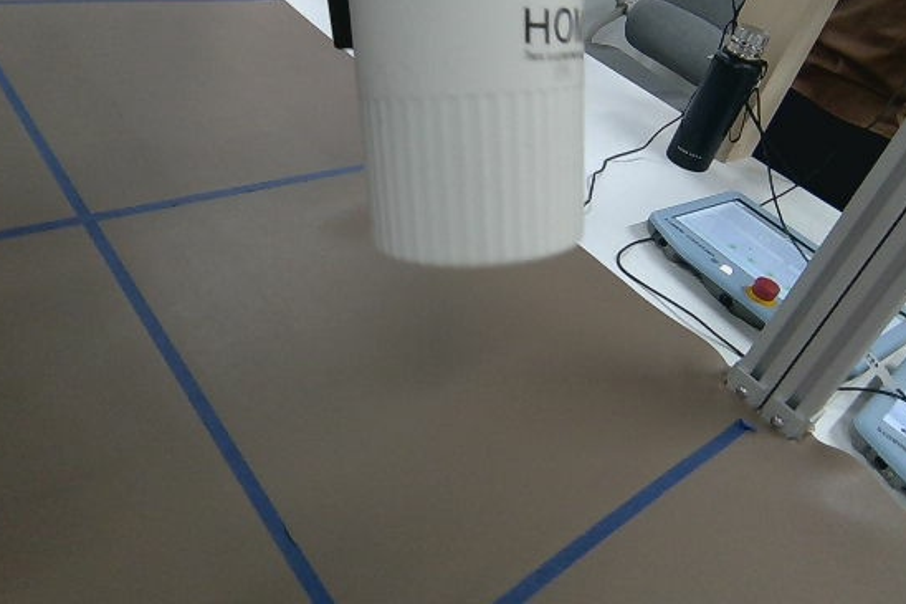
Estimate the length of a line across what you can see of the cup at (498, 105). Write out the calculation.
Real size ≈ 8.3 cm
Opposite edges: (361, 113), (582, 101)
Size in pixels = √((582 - 361)² + (113 - 101)²) = 221 px
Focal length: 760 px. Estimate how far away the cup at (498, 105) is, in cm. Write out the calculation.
Depth = focal length × real size / size in pixels = 760 × 8.3 / 221 = 28.5 cm
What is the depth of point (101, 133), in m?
0.693
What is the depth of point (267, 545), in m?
0.413
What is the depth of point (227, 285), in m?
0.571
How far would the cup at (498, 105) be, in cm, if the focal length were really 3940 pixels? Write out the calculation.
Depth = focal length × real size / size in pixels = 3940 × 8.3 / 221 = 148.0 cm
